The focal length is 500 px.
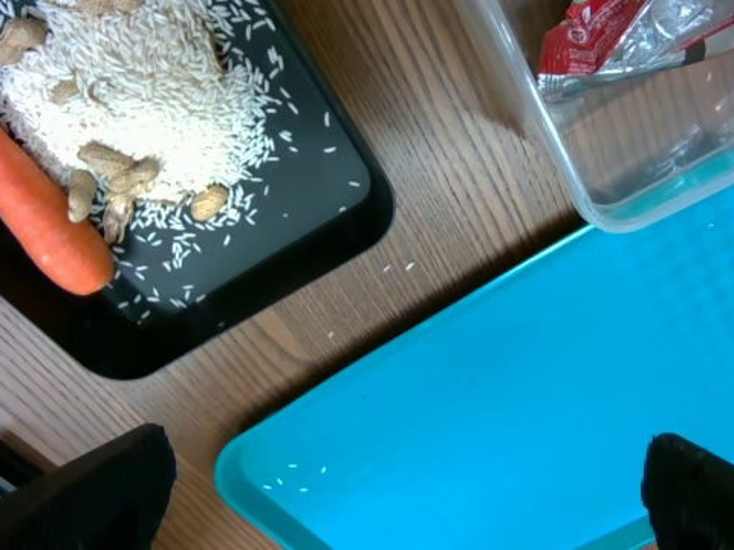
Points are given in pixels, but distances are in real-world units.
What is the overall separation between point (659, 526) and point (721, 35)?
0.220m

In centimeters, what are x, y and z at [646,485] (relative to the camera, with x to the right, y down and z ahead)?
(5.4, 4.1, 9.1)

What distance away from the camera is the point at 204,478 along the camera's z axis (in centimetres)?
36.8

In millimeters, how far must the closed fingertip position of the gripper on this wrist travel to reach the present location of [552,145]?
121

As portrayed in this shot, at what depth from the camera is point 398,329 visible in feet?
1.036

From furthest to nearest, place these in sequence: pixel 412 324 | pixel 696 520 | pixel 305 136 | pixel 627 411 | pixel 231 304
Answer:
pixel 627 411 > pixel 412 324 > pixel 231 304 > pixel 305 136 > pixel 696 520

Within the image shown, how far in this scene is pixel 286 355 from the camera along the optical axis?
0.321 m

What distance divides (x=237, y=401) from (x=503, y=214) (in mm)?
210

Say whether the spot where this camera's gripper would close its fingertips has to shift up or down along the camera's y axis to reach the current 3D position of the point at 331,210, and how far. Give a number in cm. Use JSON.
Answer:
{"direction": "up", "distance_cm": 7.0}

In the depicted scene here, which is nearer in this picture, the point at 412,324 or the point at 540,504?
the point at 412,324

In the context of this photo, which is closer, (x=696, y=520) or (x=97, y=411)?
(x=696, y=520)

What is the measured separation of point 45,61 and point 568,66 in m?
0.232

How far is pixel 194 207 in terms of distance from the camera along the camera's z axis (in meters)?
0.269

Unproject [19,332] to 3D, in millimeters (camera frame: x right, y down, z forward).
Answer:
(-203, 34, 307)

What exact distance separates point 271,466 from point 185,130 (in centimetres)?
23.6

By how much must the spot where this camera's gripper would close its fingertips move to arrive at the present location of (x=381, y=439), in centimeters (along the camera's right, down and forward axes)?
(0.4, 8.3, 25.9)

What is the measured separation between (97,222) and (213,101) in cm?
9.1

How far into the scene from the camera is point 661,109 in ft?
0.839

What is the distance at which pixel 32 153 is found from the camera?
0.251 m

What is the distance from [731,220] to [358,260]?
23.1cm

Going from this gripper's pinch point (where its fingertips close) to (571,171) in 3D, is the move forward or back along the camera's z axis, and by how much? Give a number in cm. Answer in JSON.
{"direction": "forward", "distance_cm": 7.6}

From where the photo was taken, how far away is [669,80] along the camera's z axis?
24.9 centimetres

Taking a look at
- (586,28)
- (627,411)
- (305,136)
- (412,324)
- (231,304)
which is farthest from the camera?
(627,411)

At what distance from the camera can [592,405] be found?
1.142 ft

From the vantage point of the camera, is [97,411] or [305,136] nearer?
[305,136]

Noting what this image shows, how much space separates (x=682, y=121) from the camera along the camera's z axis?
25.8 cm

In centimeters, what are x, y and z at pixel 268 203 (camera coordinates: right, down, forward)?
(-5.3, -3.8, 27.4)
